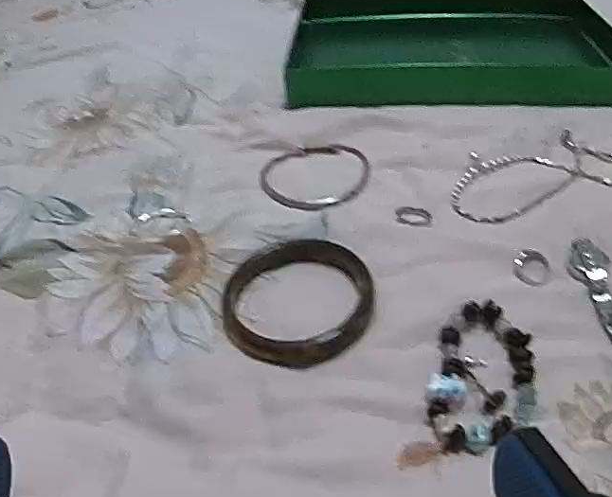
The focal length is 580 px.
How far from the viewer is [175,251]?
0.320m

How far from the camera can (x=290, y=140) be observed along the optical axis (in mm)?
405

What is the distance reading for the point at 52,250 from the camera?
1.082 feet

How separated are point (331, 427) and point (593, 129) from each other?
0.294m

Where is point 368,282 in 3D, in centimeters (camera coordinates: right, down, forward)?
(3.1, 1.7, 28.6)

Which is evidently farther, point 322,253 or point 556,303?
point 322,253

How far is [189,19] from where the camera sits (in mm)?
664

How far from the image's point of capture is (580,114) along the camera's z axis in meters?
0.397

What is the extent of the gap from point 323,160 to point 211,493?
23.6 centimetres

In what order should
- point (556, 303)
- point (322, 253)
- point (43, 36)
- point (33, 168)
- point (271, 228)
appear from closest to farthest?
1. point (556, 303)
2. point (322, 253)
3. point (271, 228)
4. point (33, 168)
5. point (43, 36)

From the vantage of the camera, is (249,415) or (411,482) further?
(249,415)

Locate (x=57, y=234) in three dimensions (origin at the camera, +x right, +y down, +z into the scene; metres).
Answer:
(-0.156, -0.009, 0.344)

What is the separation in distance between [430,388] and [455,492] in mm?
49

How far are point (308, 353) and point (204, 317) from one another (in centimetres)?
5.9

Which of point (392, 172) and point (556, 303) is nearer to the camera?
point (556, 303)

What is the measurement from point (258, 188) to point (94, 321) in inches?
5.38

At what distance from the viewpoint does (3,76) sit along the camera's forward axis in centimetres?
61.4

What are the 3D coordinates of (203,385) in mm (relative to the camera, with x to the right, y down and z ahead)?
(-45, 61, 252)

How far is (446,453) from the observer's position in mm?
215

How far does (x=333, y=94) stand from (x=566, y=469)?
1.224 ft

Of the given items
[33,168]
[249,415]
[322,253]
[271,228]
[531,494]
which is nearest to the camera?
[531,494]

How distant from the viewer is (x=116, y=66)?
56.5 cm

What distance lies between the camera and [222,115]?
1.464 feet
